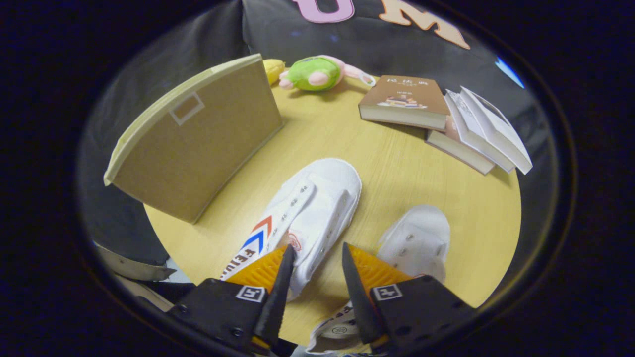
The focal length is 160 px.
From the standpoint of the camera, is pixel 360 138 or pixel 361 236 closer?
pixel 361 236

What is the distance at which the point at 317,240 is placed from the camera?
0.131m

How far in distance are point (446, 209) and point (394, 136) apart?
6.58 inches

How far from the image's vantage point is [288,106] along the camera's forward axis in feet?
1.081

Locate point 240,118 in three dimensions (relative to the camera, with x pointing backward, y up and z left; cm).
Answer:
(-20.1, 11.1, 12.0)

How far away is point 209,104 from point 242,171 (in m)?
0.142

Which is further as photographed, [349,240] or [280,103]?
[280,103]

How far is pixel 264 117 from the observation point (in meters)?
0.242

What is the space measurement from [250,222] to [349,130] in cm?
23.8

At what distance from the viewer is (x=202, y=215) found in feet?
0.728

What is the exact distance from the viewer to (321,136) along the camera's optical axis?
0.891ft

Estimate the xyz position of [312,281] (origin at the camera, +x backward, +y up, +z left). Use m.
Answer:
(-0.167, -0.138, 0.011)

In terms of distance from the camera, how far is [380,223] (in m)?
0.192

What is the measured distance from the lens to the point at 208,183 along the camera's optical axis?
208 mm

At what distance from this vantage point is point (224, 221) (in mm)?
215

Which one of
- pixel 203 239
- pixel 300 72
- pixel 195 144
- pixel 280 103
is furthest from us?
pixel 280 103

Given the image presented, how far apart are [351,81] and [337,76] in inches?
4.43

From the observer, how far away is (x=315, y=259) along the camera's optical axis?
12.8cm

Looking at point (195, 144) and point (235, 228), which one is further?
point (235, 228)

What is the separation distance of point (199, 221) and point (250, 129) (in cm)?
20.1

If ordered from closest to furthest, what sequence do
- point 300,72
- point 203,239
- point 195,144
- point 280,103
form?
point 195,144 < point 203,239 < point 300,72 < point 280,103

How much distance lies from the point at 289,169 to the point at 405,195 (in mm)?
176

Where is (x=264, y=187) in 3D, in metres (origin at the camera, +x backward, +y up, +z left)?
(-0.234, -0.005, 0.086)
